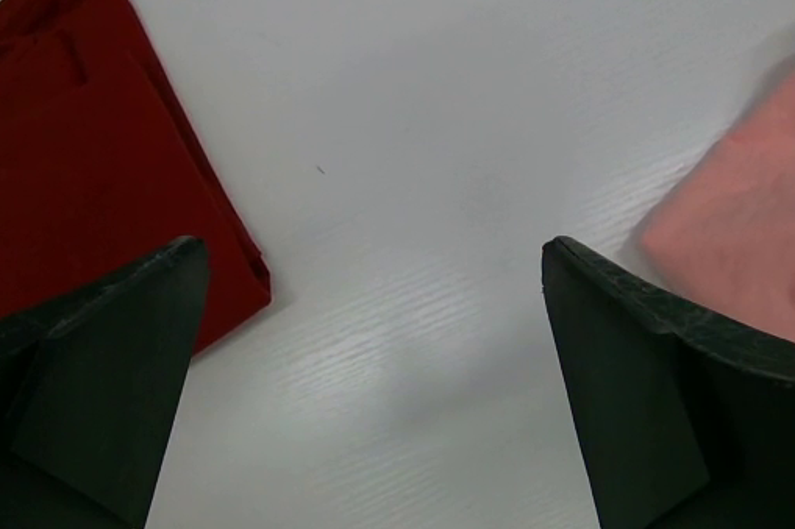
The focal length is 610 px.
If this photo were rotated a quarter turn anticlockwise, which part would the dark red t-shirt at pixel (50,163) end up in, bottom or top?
bottom
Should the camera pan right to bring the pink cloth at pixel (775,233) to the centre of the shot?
yes
